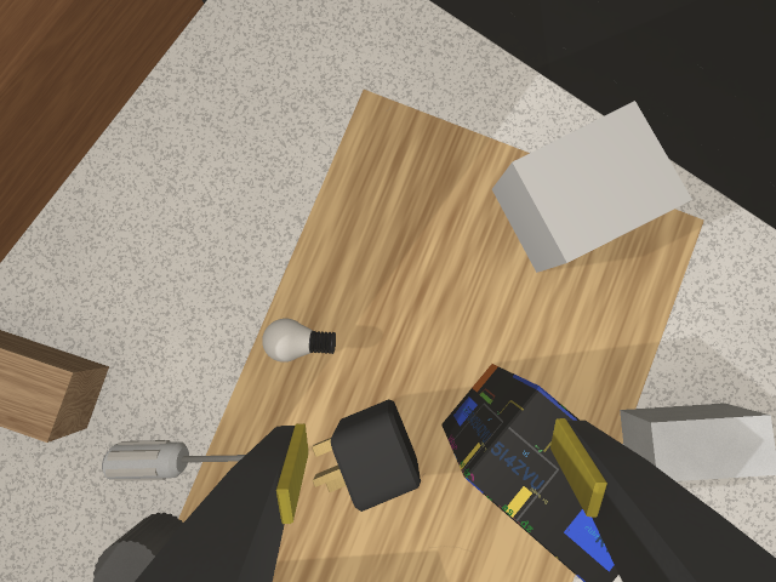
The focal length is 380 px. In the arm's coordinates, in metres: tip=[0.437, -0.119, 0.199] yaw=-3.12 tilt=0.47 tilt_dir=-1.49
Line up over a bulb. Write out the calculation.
Bulb: at (295, 341)
Spot straight below the gripper: (407, 358)
Gap right in the picture ≈ -0.066 m
Gap up in the picture ≈ 0.013 m
Picture right, in the arm's axes = (cos(yaw), sin(yaw)) = (cos(-3.12), sin(-3.12)) = (-1.000, -0.022)
Picture up, in the arm's axes = (-sin(yaw), cos(yaw)) = (0.022, -1.000)
Move = gap right × picture right + gap up × picture up = -0.066 × (-1.000, -0.022) + 0.013 × (0.022, -1.000) = (0.066, -0.012) m
Goal = tip + move = (0.437, -0.119) + (0.066, -0.012) = (0.503, -0.131) m
Distance to move = √(0.066² + (-0.012)²) = 0.067 m
Already lined up (within 0.02 m)? 0.067 ≥ 0.02, so no
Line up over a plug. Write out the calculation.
Plug: at (370, 457)
Spot straight below the gripper: (407, 358)
Gap right in the picture ≈ -0.021 m
Gap up in the picture ≈ -0.046 m
Picture right, in the arm's axes = (cos(yaw), sin(yaw)) = (cos(-3.12), sin(-3.12)) = (-1.000, -0.022)
Picture up, in the arm's axes = (-sin(yaw), cos(yaw)) = (0.022, -1.000)
Move = gap right × picture right + gap up × picture up = -0.021 × (-1.000, -0.022) + (-0.046) × (0.022, -1.000) = (0.020, 0.046) m
Goal = tip + move = (0.437, -0.119) + (0.020, 0.046) = (0.457, -0.073) m
Distance to move = √(0.020² + 0.046²) = 0.050 m
Already lined up (within 0.02 m)? 0.050 ≥ 0.02, so no
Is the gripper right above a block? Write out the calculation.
Block: at (588, 188)
Spot straight below the gripper: (407, 358)
Gap right in the picture ≈ 0.098 m
Gap up in the picture ≈ 0.094 m
Picture right, in the arm's axes = (cos(yaw), sin(yaw)) = (cos(-3.12), sin(-3.12)) = (-1.000, -0.022)
Picture up, in the arm's axes = (-sin(yaw), cos(yaw)) = (0.022, -1.000)
Move = gap right × picture right + gap up × picture up = 0.098 × (-1.000, -0.022) + 0.094 × (0.022, -1.000) = (-0.096, -0.096) m
Goal = tip + move = (0.437, -0.119) + (-0.096, -0.096) = (0.341, -0.215) m
Distance to move = √((-0.096)² + (-0.096)²) = 0.136 m
Lined up (within 0.02 m)? 0.136 ≥ 0.02, so no
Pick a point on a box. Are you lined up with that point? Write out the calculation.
Box: at (525, 468)
Spot straight below the gripper: (407, 358)
Gap right in the picture ≈ 0.046 m
Gap up in the picture ≈ -0.037 m
Picture right, in the arm's axes = (cos(yaw), sin(yaw)) = (cos(-3.12), sin(-3.12)) = (-1.000, -0.022)
Picture up, in the arm's axes = (-sin(yaw), cos(yaw)) = (0.022, -1.000)
Move = gap right × picture right + gap up × picture up = 0.046 × (-1.000, -0.022) + (-0.037) × (0.022, -1.000) = (-0.047, 0.036) m
Goal = tip + move = (0.437, -0.119) + (-0.047, 0.036) = (0.390, -0.083) m
Distance to move = √((-0.047)² + 0.036²) = 0.059 m
Lined up (within 0.02 m)? 0.059 ≥ 0.02, so no
